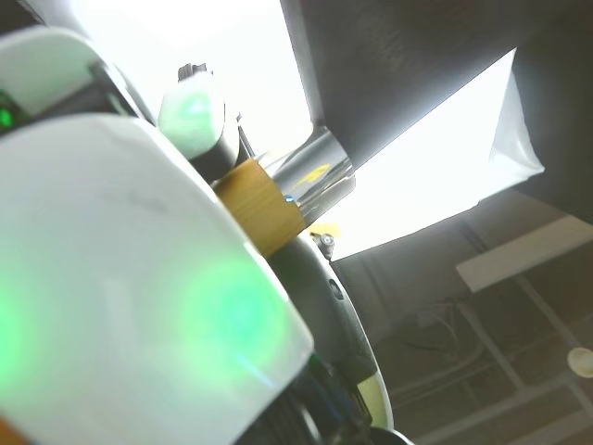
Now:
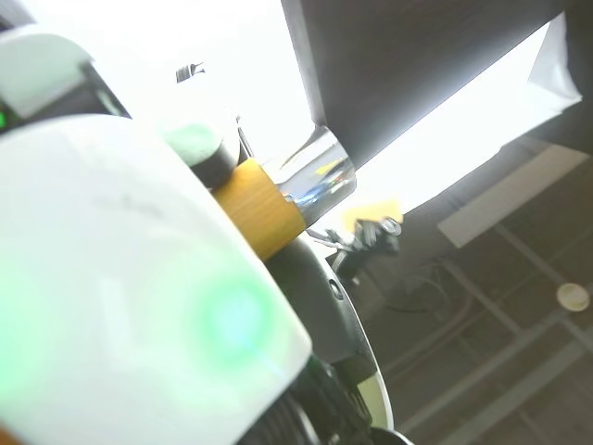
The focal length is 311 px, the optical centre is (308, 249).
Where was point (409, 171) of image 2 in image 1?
[390, 208]
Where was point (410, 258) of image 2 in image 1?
[424, 293]
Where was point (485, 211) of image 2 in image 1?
[506, 261]
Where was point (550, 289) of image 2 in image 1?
[563, 351]
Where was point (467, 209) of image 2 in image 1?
[489, 257]
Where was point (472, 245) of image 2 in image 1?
[488, 292]
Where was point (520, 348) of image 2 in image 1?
[520, 403]
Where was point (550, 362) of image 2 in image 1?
[551, 426]
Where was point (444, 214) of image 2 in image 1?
[465, 257]
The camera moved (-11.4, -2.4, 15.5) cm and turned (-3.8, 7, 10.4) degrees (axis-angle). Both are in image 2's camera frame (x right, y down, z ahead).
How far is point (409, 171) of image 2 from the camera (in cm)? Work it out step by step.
Same point in image 1: (390, 208)
Lens distortion: small
With the camera's turn undone = (390, 208) rotated by (3.8, -7, -10.4) degrees = (341, 177)
Shift in x = 341 - 409 = -68 px
Pixels from centre = 341 - 308 = 33 px
Depth = (focal length × move right - pixels from centre × move ahead) / shift = (311 × (-11.4) - 33 × 15.5) / (-68) = (-3545.4 - 511.5) / (-68) = -4056.9 / (-68) = 59.7 cm
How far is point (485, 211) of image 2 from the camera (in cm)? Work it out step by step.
Same point in image 1: (506, 261)
Lens distortion: too large to triangulate
Estimated depth ≈ 196.4 cm
